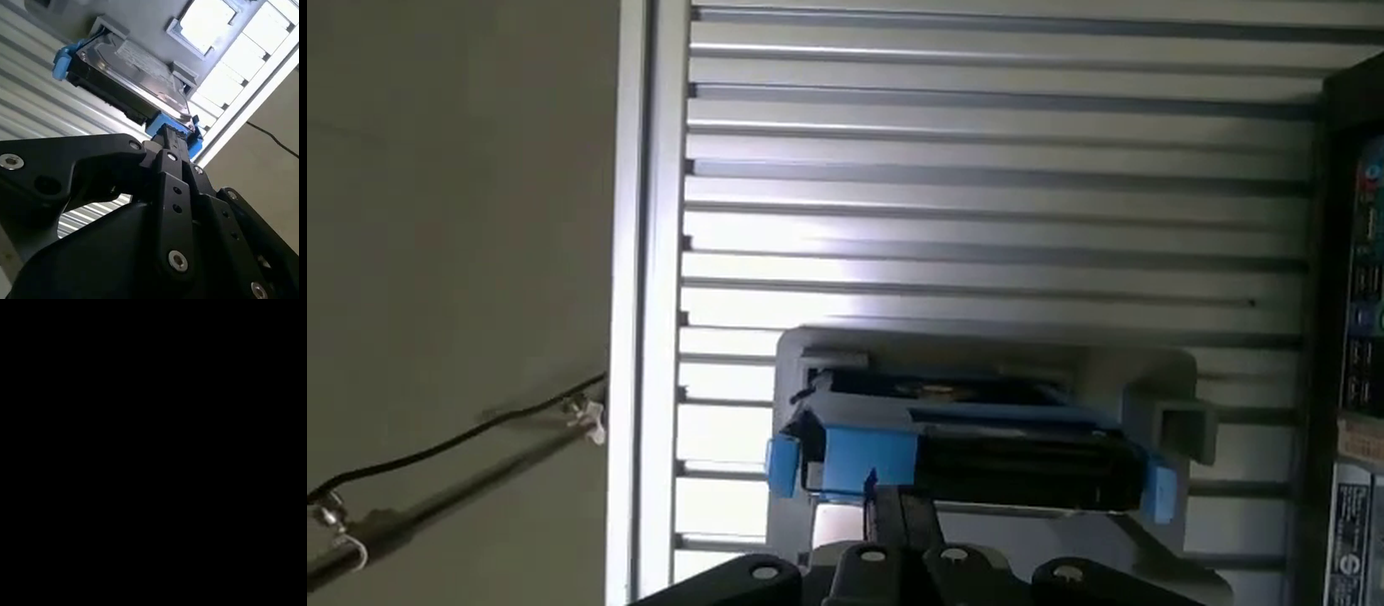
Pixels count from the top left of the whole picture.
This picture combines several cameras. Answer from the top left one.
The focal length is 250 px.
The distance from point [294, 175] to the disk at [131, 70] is 1.51 metres.
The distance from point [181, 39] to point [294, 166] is 1.37 metres.
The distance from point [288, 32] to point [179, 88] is 0.16 metres.
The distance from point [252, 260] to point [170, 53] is 0.27 metres.
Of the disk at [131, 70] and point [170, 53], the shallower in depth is the disk at [131, 70].
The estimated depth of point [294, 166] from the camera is 1.38 metres.
